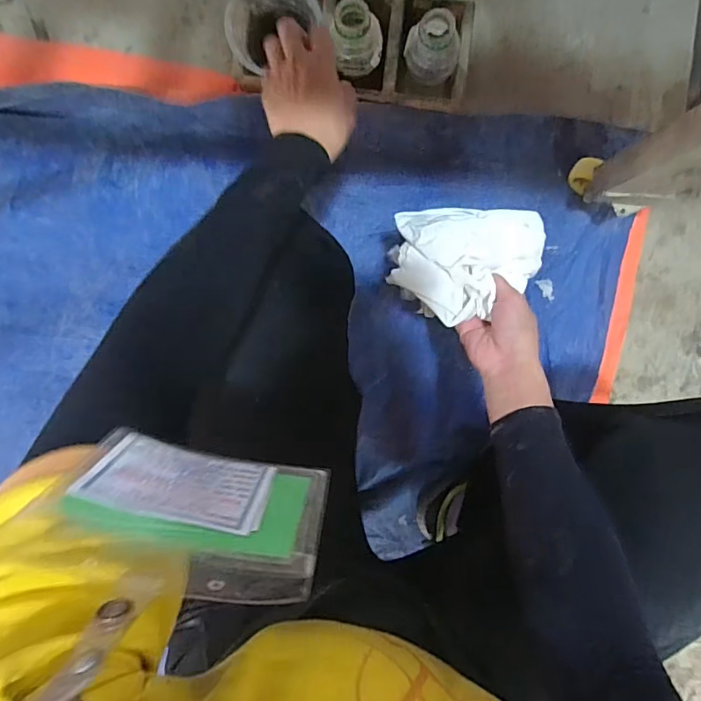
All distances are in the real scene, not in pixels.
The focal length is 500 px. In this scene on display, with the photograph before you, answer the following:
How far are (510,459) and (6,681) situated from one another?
35.4cm

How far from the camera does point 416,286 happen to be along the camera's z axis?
498 mm

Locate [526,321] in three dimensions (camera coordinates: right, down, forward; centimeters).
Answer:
(16.4, -2.7, 45.8)

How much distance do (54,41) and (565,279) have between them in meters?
0.845

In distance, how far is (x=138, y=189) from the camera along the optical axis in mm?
740

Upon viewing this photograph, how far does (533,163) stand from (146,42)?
23.97 inches

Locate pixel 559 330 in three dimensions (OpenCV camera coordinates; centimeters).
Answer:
(31.4, -3.1, 73.7)

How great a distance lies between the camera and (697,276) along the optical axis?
2.356 feet

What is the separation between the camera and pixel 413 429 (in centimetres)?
76.9

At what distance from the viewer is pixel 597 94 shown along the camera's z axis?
705mm

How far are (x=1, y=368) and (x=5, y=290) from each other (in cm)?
11.6

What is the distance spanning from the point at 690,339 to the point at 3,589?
837 mm

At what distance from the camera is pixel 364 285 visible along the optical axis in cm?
74.6

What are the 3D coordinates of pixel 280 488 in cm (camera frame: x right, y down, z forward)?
(-3.0, 5.9, 22.8)

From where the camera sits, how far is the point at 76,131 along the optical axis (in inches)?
29.80

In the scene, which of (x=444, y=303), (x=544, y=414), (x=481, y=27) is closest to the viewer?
(x=544, y=414)

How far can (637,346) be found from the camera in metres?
0.736

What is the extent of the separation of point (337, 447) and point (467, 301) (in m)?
0.203

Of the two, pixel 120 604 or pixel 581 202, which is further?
pixel 581 202

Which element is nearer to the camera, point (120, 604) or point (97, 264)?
point (120, 604)

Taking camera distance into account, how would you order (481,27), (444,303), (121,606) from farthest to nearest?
(481,27) > (444,303) > (121,606)

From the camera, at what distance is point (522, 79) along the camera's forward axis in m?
0.717
